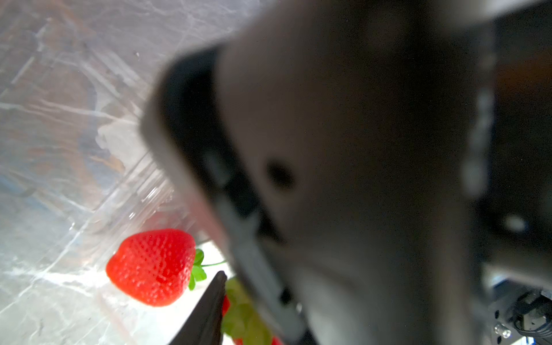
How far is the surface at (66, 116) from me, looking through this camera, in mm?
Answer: 112 mm
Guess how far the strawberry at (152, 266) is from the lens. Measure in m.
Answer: 0.102 m
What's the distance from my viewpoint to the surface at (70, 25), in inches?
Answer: 4.1 in
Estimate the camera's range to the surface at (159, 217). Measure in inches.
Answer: 5.1 in
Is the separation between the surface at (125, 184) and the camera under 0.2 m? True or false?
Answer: true
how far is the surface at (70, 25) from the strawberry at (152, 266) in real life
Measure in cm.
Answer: 13.1 cm
